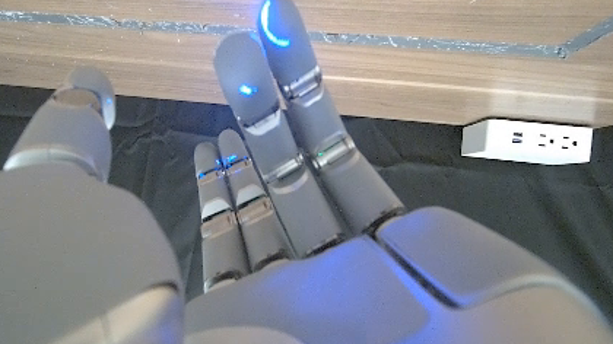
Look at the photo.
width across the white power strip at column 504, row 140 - 5.2 centimeters.
